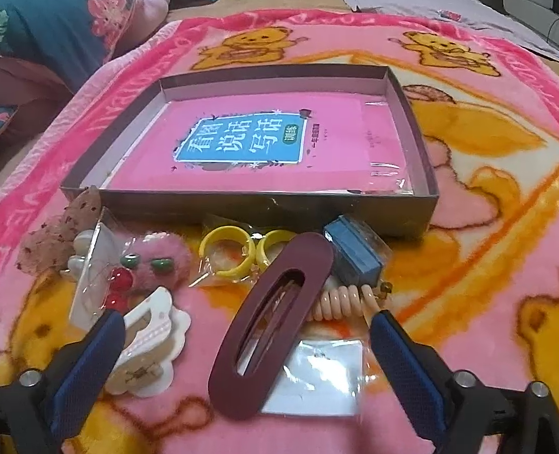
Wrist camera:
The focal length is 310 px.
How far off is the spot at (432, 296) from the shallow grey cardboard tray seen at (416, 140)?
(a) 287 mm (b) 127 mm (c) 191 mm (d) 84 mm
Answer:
(b)
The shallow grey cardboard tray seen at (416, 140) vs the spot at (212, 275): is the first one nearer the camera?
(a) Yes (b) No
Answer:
(b)
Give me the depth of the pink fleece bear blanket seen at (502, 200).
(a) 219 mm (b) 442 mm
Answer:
(a)
